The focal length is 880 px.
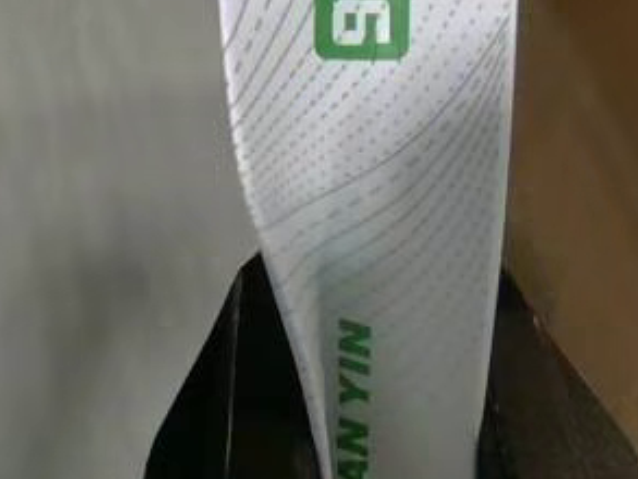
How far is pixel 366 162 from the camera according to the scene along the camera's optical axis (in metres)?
0.066

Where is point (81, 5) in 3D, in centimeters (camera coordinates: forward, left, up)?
(87.3, 24.3, 23.9)

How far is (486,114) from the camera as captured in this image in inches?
2.51

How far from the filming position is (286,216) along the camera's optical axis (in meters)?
0.068

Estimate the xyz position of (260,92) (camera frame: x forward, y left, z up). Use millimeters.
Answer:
(66, 4, 11)

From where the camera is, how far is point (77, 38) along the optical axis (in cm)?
85.7

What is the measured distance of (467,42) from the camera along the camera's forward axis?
0.209 feet

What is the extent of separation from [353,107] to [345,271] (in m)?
0.012

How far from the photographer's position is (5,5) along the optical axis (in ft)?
2.829

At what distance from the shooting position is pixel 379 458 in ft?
0.236

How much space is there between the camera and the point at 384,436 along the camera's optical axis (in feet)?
0.234

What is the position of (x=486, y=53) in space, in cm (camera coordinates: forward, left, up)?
(6.4, -1.2, 1.4)

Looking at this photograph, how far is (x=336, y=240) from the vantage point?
67mm
